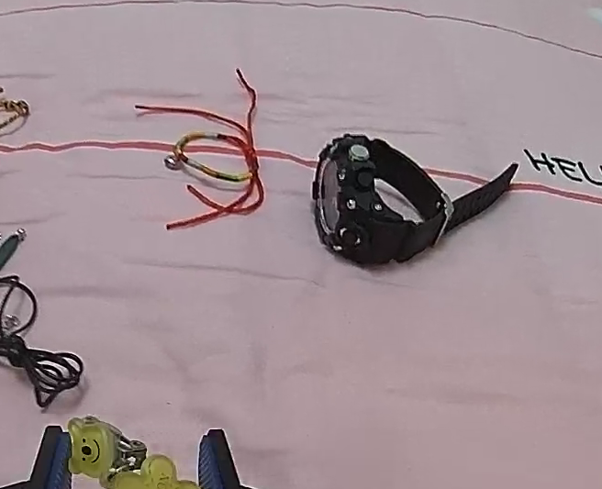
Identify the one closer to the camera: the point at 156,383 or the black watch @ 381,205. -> the point at 156,383
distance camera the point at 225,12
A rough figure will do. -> about 47 cm
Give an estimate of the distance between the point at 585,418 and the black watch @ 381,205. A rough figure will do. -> about 13 cm
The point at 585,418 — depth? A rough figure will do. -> about 22 cm
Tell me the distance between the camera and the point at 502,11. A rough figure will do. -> about 55 cm
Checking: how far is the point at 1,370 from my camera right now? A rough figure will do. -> about 20 cm
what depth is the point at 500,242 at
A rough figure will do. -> about 29 cm
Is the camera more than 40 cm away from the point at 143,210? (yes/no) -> no
